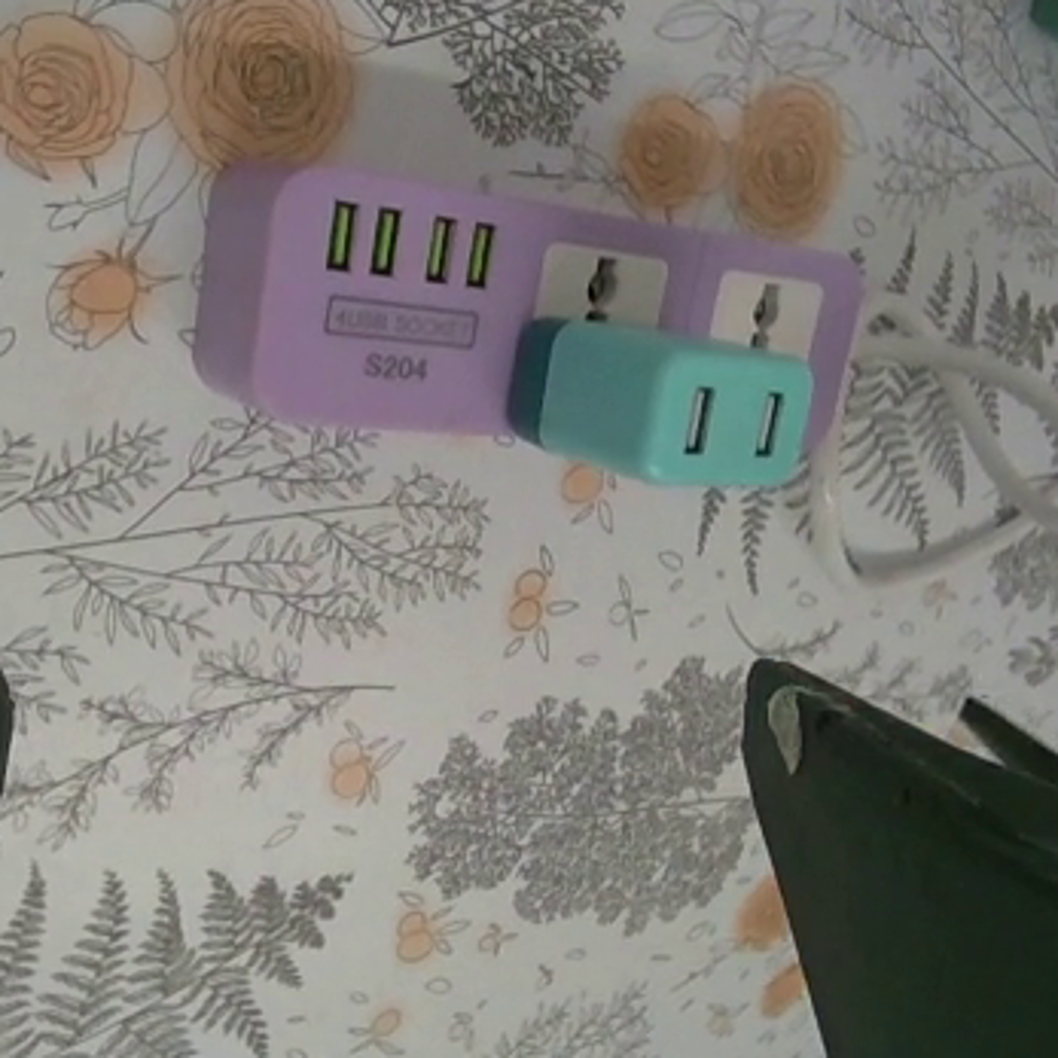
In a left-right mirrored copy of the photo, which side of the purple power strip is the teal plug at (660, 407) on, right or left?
left
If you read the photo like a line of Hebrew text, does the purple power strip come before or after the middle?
after
